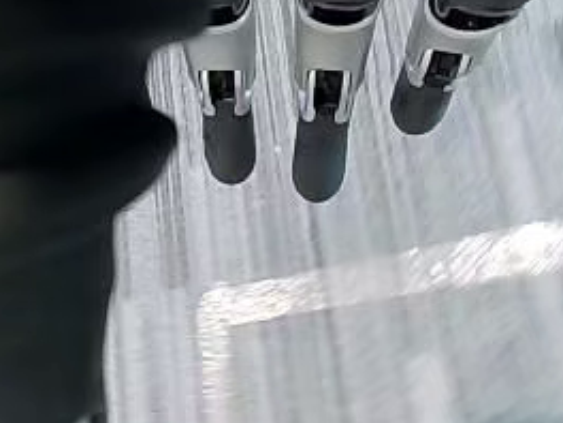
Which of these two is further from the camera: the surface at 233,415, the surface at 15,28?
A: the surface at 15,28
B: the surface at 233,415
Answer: B
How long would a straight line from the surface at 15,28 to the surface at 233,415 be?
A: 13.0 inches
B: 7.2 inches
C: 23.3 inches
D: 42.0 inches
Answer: C
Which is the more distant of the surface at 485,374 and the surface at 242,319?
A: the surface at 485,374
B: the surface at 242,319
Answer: B
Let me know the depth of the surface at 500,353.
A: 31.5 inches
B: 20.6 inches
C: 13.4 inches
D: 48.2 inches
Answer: B
